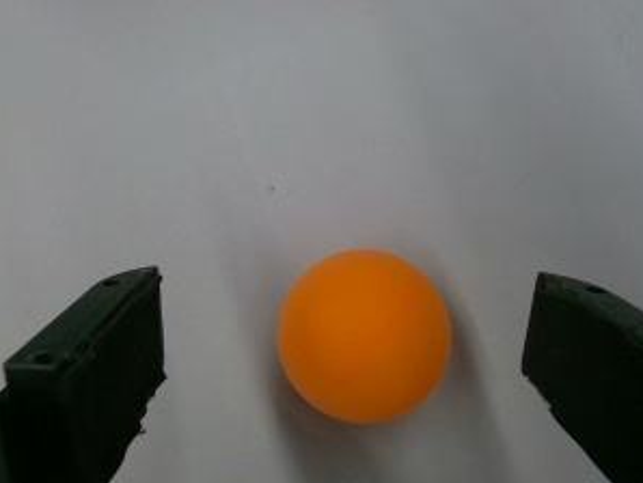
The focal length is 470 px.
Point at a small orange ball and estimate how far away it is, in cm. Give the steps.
Position in the image: (363, 333)
Endpoints: (277, 337), (452, 337)
Apparent span = 452 - 277 = 175 px
True span ~ 3.9 cm
Depth = focal length * true span / apparent span = 470 * 3.9 / 175 = 10.5 cm
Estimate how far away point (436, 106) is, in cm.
14.5
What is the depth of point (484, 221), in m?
0.14
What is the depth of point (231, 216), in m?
0.14
